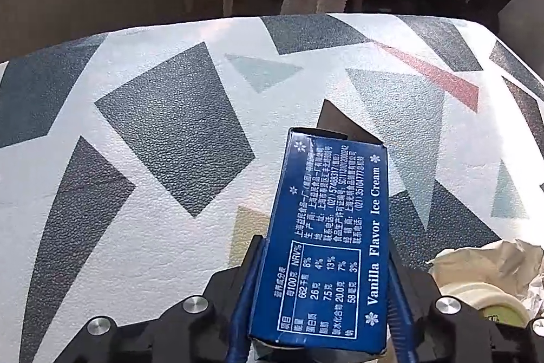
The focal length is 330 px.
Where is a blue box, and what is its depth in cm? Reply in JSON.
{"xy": [323, 276], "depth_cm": 9.7}
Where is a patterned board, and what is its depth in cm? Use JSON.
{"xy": [61, 186], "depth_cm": 16.0}
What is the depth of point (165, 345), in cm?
6.1
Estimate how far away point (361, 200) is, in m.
0.116
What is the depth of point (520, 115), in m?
0.331
